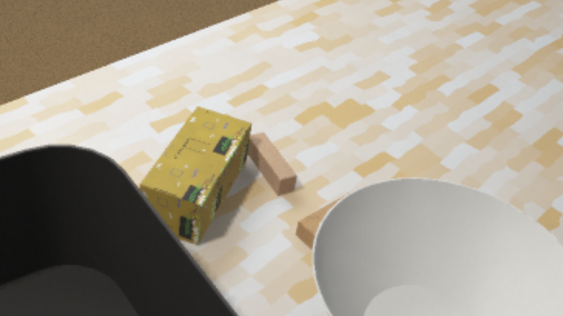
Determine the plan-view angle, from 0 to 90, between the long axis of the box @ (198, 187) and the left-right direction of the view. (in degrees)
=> about 72°
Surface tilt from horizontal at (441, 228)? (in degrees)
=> about 55°
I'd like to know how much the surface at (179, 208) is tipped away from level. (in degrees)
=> about 90°
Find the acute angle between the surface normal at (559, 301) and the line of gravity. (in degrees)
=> about 57°
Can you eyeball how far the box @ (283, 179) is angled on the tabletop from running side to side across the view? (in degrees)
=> about 61°
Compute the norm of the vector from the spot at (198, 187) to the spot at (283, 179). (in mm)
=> about 93 mm
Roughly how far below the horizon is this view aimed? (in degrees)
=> about 40°
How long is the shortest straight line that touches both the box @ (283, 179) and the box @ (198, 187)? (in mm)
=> about 6 mm
